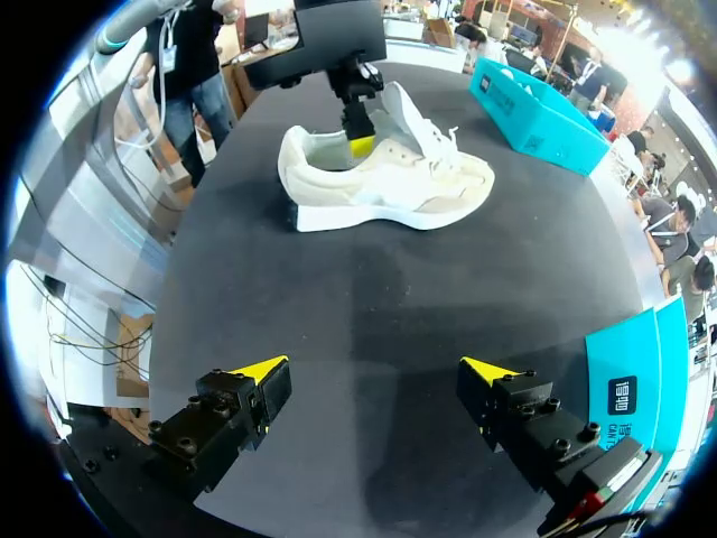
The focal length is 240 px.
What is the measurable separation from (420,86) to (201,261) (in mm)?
696

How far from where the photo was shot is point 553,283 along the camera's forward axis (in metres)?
0.283

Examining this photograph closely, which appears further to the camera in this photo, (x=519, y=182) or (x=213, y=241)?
(x=519, y=182)

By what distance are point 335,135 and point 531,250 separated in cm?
32.3

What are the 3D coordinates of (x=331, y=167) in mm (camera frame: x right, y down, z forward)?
(-57, -143, 284)

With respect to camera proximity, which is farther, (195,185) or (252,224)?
(195,185)

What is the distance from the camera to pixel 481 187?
0.270m

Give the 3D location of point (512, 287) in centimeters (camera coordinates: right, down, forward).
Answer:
(18.4, 1.6, 27.6)

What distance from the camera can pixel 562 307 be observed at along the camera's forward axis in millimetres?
268

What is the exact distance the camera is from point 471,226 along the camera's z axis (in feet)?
1.014

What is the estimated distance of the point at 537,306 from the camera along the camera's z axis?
267 millimetres

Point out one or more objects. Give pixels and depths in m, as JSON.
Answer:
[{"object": "cream shoe", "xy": [392, 185], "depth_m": 0.243}]

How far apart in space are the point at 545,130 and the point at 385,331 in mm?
524

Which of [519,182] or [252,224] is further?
[519,182]

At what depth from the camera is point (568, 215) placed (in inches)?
13.61

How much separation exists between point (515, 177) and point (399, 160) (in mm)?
295

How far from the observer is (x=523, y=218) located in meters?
0.327

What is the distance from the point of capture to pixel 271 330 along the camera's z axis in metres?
0.240
